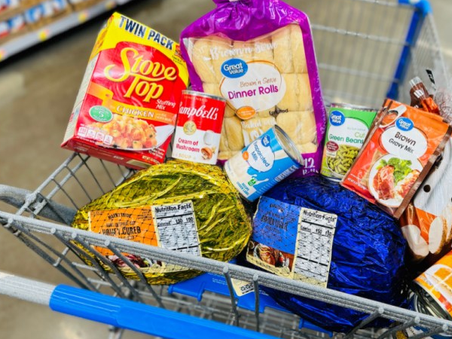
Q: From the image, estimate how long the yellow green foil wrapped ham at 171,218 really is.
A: 8.6 inches
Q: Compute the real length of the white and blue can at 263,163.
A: 3.7 inches
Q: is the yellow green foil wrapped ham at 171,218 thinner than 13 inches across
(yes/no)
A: yes
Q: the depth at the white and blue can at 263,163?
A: 28.3 inches
